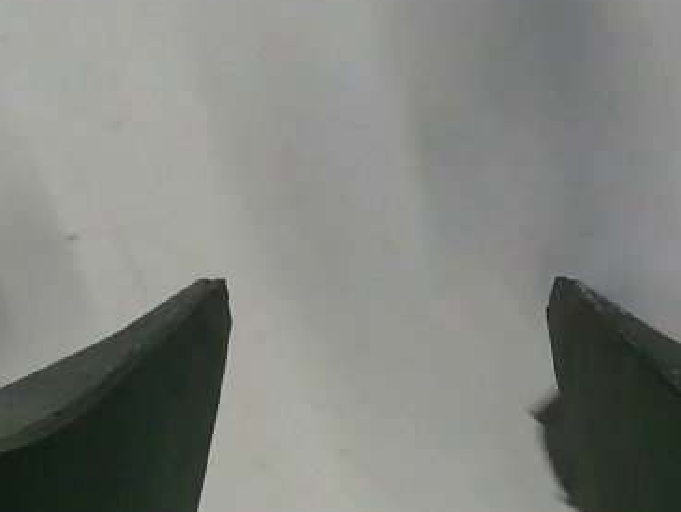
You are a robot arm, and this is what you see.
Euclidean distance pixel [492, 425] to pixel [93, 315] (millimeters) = 178
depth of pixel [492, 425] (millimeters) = 267
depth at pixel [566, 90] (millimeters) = 226
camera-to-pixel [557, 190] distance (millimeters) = 235
